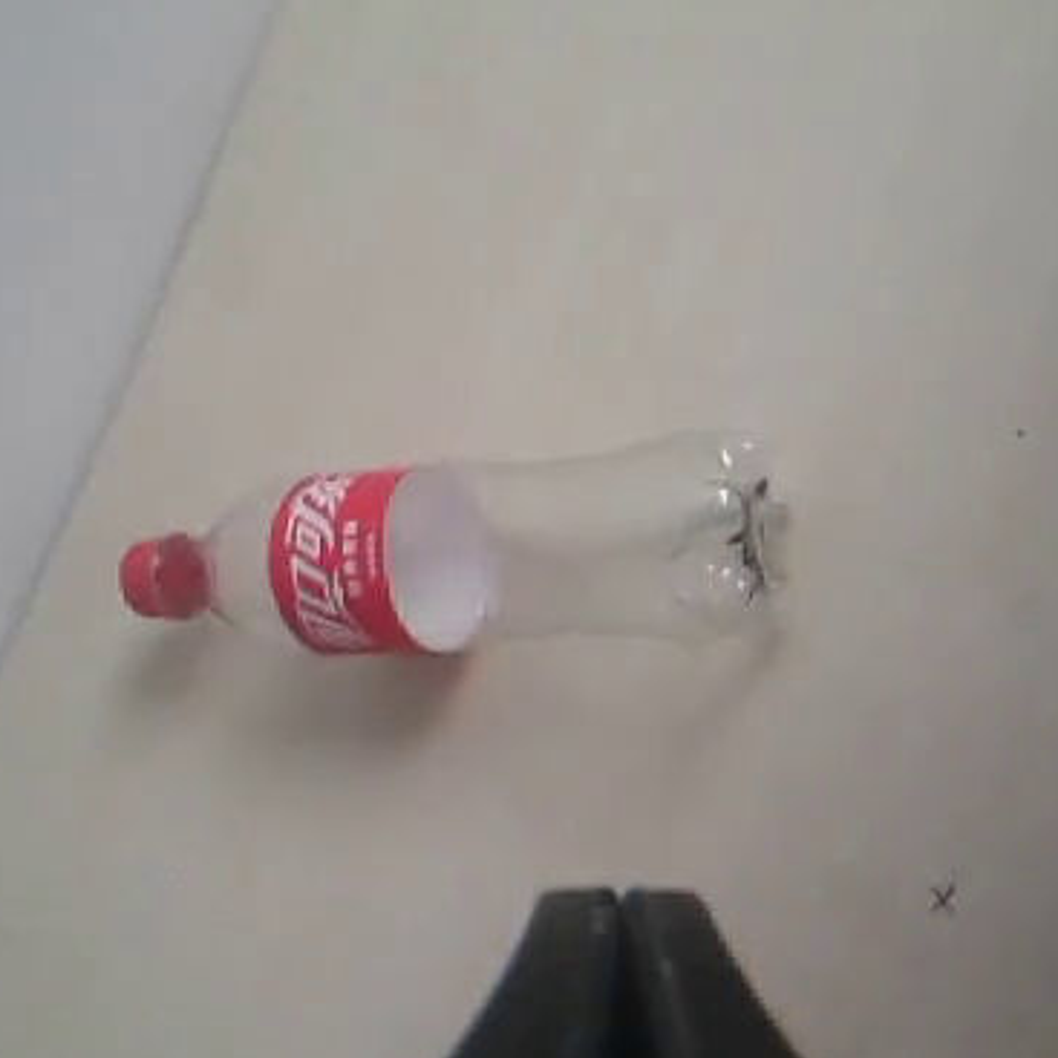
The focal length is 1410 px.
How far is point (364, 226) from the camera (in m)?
0.526
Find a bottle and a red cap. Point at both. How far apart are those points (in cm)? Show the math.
Bottle: at (647, 537), depth ≈ 45.7 cm
Red cap: at (159, 572), depth ≈ 49.7 cm
Gap across the image ≈ 17.0 cm
Depth gap = 49.7 - 45.7 = 4.0 cm
Straight-line distance = sqrt(gap across the image^2 + depth gap^2) = sqrt(17.0^2 + 4.0^2) = 17.5 cm
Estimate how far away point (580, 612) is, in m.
0.467
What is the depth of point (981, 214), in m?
0.415
